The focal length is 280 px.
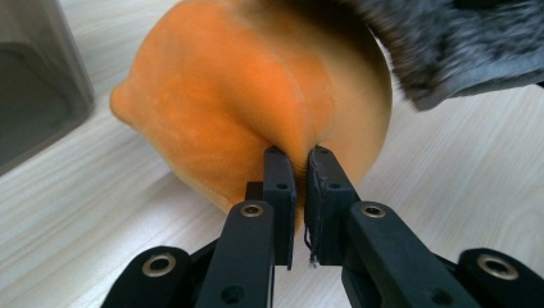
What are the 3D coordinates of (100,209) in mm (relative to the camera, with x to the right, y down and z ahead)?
(-101, 34, 165)

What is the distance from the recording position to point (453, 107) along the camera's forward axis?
259 millimetres

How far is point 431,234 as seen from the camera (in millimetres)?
183

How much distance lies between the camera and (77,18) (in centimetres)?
26.2

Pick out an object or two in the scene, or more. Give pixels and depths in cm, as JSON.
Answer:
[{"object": "orange plush", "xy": [257, 102], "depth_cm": 8.4}]

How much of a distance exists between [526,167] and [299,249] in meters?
0.208

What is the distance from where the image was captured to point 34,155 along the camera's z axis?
17.9 cm

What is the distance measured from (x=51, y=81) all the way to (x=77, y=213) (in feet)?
0.377

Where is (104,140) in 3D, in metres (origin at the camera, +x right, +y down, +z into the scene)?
(-0.115, -0.009, 0.191)

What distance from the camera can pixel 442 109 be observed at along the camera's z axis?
0.835ft

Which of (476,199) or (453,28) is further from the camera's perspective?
(476,199)

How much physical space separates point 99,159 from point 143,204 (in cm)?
4.6

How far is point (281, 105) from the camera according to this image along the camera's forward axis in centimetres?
8.2

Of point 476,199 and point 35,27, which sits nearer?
point 35,27

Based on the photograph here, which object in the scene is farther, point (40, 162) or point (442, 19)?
point (40, 162)

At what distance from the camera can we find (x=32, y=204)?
0.161 meters

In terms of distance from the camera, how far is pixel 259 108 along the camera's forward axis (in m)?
0.084
